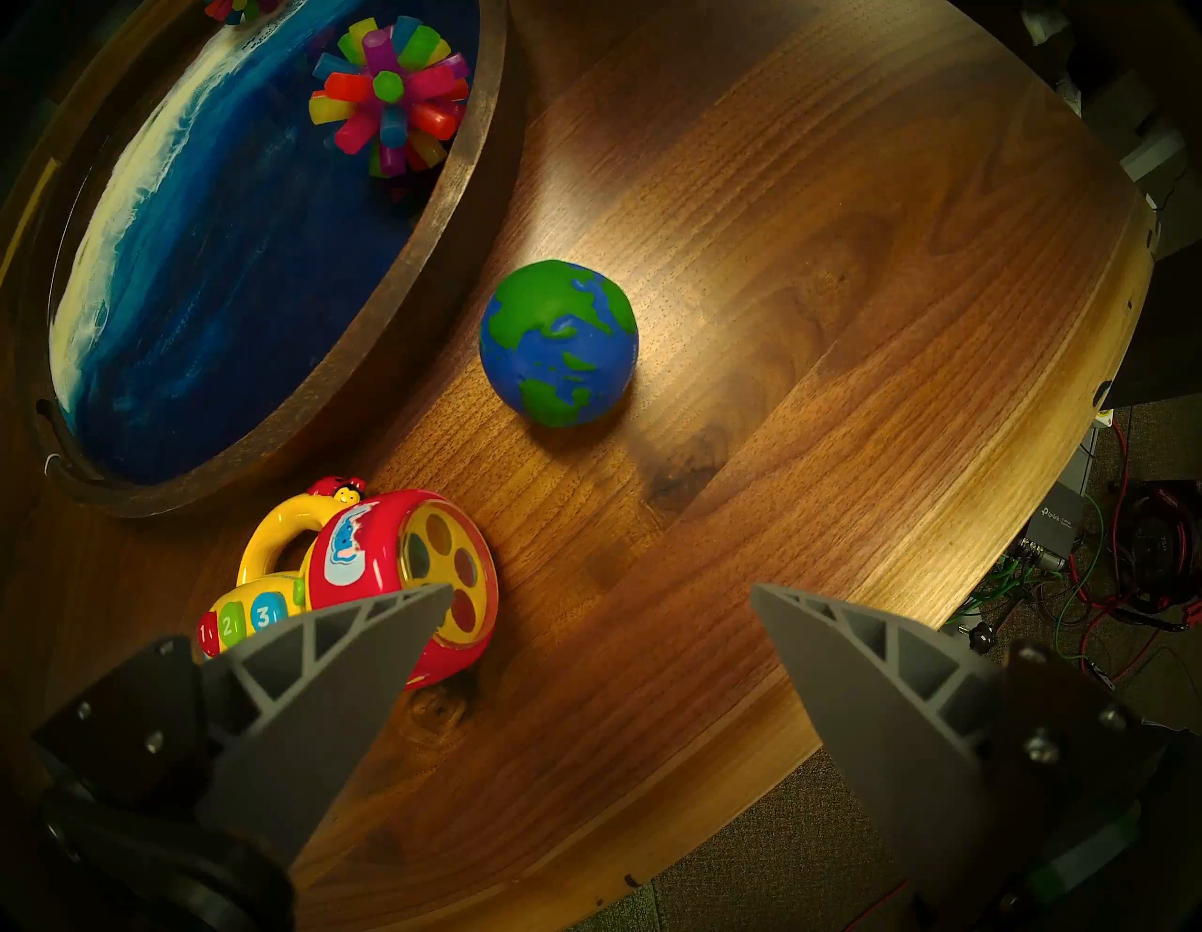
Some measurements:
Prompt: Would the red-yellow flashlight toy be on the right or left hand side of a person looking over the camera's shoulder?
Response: left

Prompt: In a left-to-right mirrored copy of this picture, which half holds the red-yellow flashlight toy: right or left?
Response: right

